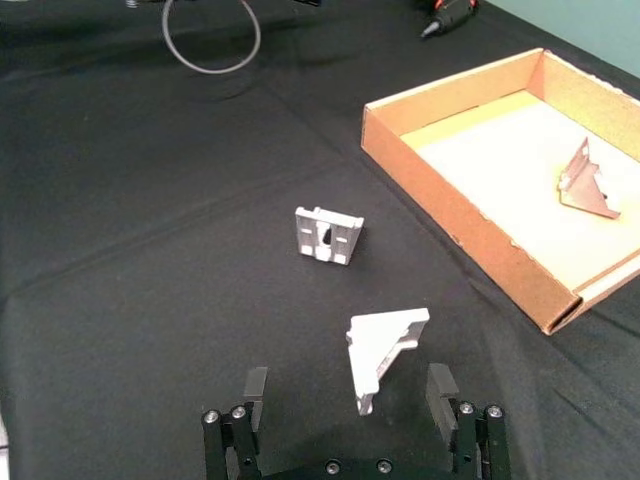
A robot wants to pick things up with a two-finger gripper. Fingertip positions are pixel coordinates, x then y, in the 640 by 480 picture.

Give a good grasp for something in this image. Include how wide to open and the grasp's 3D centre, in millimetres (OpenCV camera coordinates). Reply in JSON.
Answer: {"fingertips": [[546, 185], [626, 199]], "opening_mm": 56, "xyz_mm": [195, -35, 285]}

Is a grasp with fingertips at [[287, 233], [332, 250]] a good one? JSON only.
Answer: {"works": false, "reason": "finger_hits_object"}

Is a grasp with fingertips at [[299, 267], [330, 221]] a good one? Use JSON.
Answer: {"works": true}

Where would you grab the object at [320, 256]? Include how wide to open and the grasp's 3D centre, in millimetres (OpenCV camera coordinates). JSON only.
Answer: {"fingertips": [[271, 229], [378, 269]], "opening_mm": 75, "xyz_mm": [3, 5, 252]}

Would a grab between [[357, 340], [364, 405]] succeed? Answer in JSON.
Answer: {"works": false, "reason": "too_narrow"}

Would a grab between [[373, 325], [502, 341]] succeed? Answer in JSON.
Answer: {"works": false, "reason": "finger_hits_object"}

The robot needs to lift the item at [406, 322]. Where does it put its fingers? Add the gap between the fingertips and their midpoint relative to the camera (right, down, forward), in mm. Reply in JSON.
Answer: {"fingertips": [[326, 336], [407, 378]], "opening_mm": 49, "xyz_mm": [25, 63, 213]}

